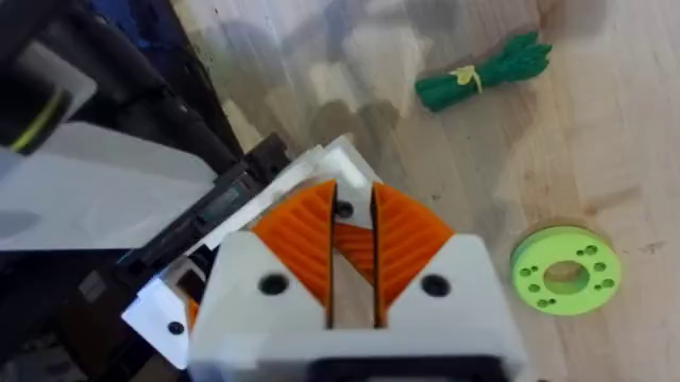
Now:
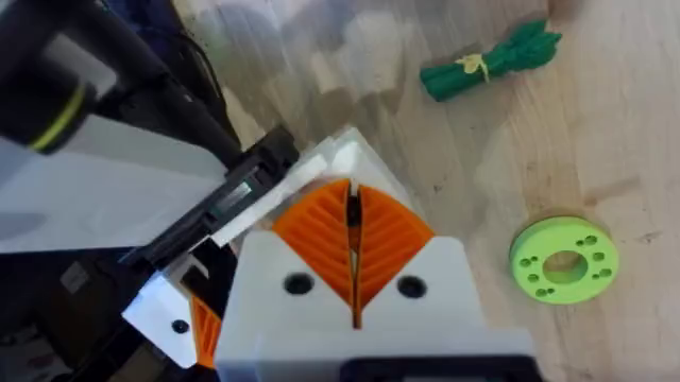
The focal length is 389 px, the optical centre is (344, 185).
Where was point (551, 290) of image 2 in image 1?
[553, 300]
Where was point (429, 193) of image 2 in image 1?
[428, 203]
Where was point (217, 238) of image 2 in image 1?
[207, 241]
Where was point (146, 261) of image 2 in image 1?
[141, 263]
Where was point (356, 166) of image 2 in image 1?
[342, 170]
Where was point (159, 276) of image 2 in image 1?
[157, 279]
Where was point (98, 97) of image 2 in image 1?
[76, 104]
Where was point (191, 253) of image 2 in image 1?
[189, 257]
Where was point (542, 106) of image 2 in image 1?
[537, 116]
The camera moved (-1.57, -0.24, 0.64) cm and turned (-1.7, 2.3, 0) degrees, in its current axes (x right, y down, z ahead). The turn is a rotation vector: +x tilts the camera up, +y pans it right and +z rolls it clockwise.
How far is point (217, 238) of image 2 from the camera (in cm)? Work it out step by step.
Match in image 1: (207, 241)
Lens distortion: small
Without the rotation = (207, 241) rotated by (1.7, -2.3, 0) degrees = (190, 230)
Disparity in x = 190 - 217 = -27 px
Pixels from centre = 190 - 344 = -154 px
Depth = (focal length × move right - pixels from centre × move ahead) / disparity = (389 × (-1.57) - (-154) × 0.64) / (-27) = (-610.73 - (-98.56)) / (-27) = -512.17 / (-27) = 19.0 cm
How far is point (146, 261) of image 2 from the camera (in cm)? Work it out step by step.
Match in image 1: (141, 263)
Lens distortion: small
Without the rotation = (141, 263) rotated by (1.7, -2.3, 0) degrees = (122, 253)
Disparity in x = 122 - 146 = -24 px
Pixels from centre = 122 - 344 = -222 px
Depth = (focal length × move right - pixels from centre × move ahead) / disparity = (389 × (-1.57) - (-222) × 0.64) / (-24) = (-610.73 - (-142.08)) / (-24) = -468.65 / (-24) = 19.5 cm
